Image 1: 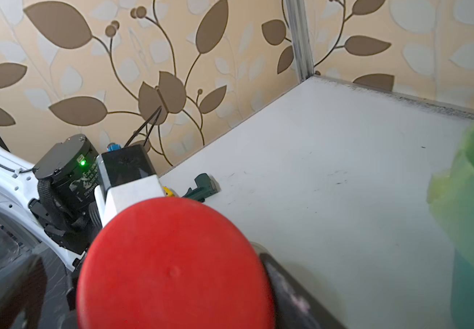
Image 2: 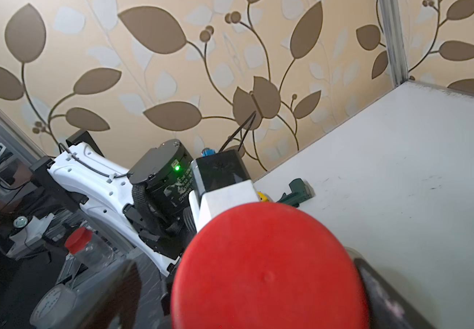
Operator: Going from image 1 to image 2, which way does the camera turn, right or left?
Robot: Left
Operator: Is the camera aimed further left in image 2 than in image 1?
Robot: Yes
